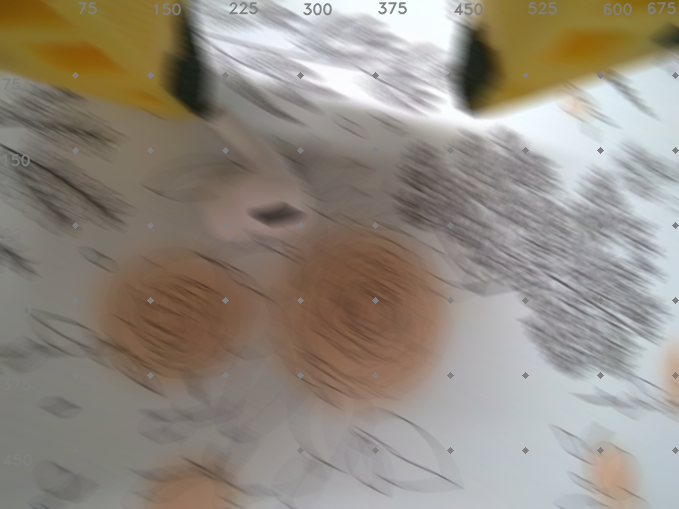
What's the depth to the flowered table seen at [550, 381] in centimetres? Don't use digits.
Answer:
eleven centimetres
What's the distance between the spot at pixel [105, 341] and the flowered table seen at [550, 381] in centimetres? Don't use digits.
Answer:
eleven centimetres
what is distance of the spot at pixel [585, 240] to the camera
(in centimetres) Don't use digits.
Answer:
twelve centimetres
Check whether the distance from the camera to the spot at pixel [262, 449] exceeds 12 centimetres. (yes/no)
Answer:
no
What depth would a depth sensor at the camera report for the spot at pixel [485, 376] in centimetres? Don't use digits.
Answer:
ten centimetres
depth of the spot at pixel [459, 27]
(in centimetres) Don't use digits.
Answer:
twelve centimetres
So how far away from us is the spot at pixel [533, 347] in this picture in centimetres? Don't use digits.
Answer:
eleven centimetres
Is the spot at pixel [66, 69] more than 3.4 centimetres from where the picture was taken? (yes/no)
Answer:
yes
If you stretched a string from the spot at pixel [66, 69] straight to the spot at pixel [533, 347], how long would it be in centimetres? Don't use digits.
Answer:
twelve centimetres
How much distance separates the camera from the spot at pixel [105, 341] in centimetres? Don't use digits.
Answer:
eight centimetres
